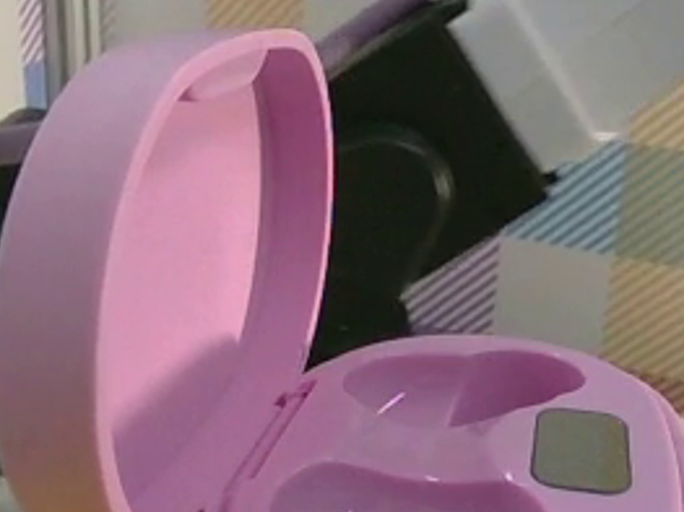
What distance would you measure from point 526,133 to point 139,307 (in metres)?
0.18

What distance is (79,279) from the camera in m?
0.06

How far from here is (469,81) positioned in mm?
244

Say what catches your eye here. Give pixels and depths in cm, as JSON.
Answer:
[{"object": "lid", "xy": [165, 281], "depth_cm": 9.3}]

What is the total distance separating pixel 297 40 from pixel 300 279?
0.093 ft

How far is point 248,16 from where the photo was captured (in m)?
0.82

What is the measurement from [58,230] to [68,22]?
0.85 m

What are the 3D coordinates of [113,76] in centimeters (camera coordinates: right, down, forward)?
(-1.6, -1.3, 7.2)

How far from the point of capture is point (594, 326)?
2.545 ft

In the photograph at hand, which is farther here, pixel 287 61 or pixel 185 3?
pixel 185 3

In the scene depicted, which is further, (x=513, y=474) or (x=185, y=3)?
(x=185, y=3)

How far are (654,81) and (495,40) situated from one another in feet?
0.14

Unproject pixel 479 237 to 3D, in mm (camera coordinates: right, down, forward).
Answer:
(35, -5, 258)

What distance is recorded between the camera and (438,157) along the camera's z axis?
9.71 inches

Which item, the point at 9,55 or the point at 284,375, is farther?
the point at 9,55

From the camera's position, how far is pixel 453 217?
9.99 inches

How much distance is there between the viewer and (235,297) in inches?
4.29

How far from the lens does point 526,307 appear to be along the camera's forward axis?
2.612 feet
